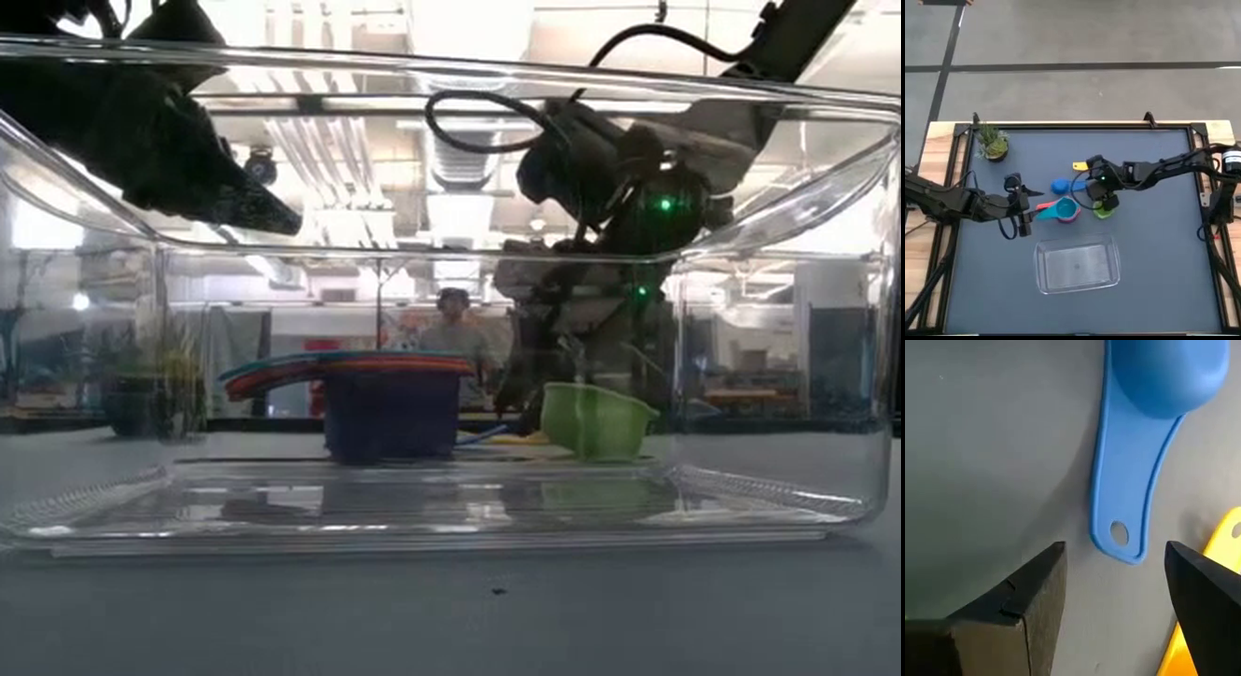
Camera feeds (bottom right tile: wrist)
How far past the fingertips, in the pointing direction, is the blue handle at (1124, 480), in cm? Roughly is fine.
About 4 centimeters, forward only.
aim check on the blue handle at (1124, 480), tolerance 3 centimeters
Write 1 for yes and 0 for no.
1
